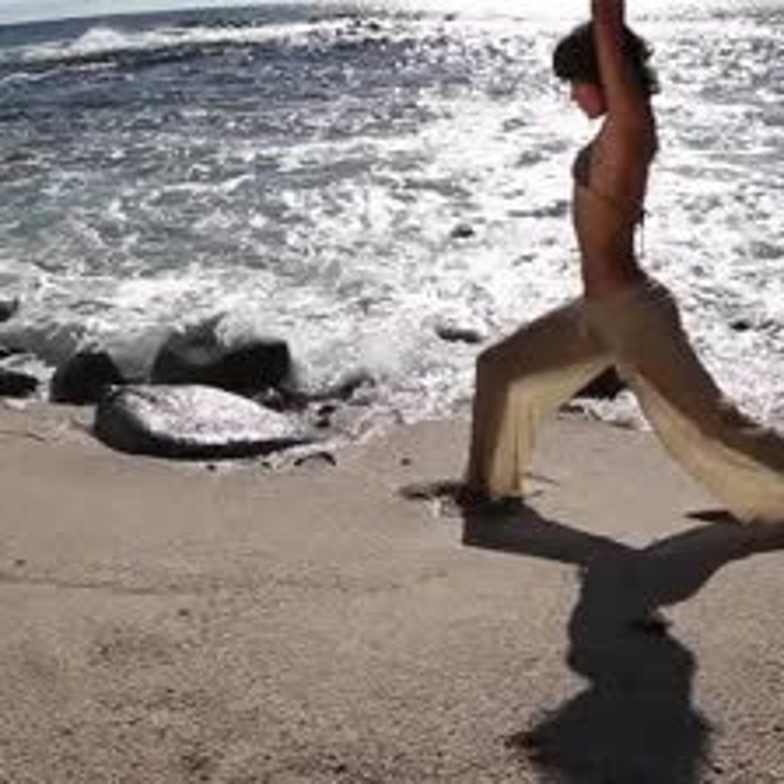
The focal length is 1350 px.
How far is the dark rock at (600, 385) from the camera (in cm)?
698.4
